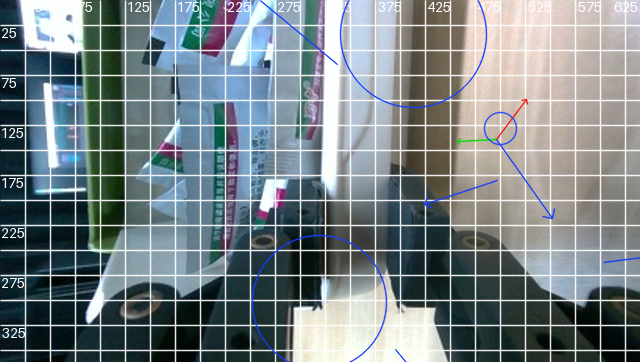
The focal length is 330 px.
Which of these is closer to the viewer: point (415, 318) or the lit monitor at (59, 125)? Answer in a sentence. Point (415, 318) is closest.
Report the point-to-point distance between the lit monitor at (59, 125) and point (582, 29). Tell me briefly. Just about 183.6cm.
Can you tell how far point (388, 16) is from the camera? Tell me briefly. Roughly 9.0cm.
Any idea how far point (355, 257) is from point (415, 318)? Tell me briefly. Roughly 7.4cm in a straight line.
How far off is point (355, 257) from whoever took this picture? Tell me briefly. Around 9.3cm.
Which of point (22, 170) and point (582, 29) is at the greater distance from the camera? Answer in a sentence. My answer is point (22, 170).
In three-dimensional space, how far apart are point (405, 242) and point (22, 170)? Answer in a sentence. The distance is about 201.7cm.
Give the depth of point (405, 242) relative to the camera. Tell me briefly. Somewhere near 8.0cm.
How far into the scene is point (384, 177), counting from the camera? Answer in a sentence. I'd say 9.4cm.
